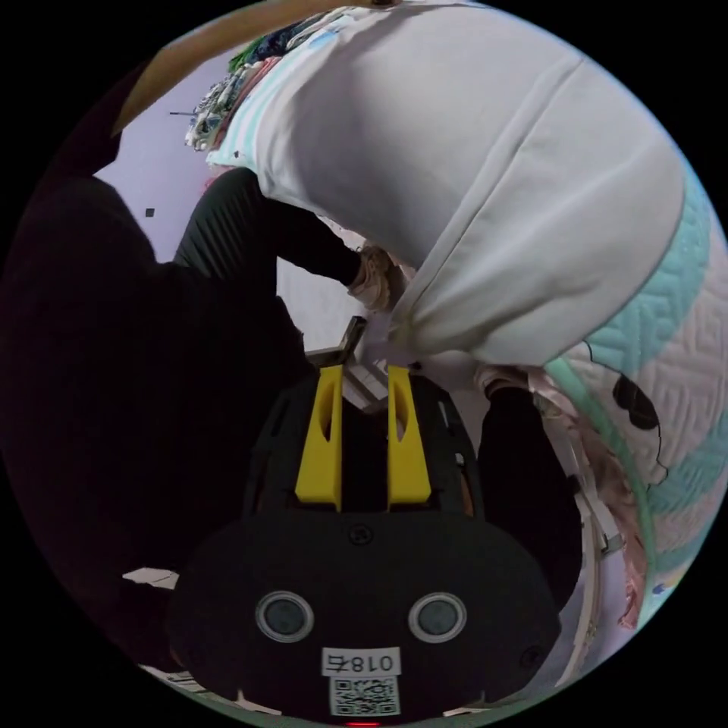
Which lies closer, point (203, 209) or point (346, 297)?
point (203, 209)

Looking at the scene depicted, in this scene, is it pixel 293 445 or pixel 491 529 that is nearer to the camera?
pixel 491 529

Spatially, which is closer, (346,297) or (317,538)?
(317,538)

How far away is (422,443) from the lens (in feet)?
0.24

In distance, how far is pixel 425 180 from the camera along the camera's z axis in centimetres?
10.6

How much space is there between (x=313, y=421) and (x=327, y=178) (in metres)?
0.25

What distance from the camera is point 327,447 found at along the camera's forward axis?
0.07 m

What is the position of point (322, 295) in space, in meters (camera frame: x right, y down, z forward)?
(-0.203, -0.351, 0.970)

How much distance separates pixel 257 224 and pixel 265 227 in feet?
0.07

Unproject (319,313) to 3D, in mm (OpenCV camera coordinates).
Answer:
(-223, -270, 1006)

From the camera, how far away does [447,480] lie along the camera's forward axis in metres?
0.06

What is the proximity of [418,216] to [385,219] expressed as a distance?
4.2 centimetres

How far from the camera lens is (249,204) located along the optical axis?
0.29m

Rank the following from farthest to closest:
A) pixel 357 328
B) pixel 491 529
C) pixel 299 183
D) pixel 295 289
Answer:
pixel 295 289
pixel 357 328
pixel 299 183
pixel 491 529

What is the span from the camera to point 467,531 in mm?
42

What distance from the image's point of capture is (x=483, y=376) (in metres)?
0.49

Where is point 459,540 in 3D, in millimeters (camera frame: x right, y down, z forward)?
(25, 44, 41)

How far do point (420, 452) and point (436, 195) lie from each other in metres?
0.15

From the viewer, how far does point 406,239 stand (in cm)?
15.7

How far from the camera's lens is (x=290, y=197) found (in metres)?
0.26

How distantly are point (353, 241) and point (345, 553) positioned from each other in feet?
2.91

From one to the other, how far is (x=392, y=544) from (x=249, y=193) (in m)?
0.50

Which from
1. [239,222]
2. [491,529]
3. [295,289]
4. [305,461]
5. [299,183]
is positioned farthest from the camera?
[295,289]
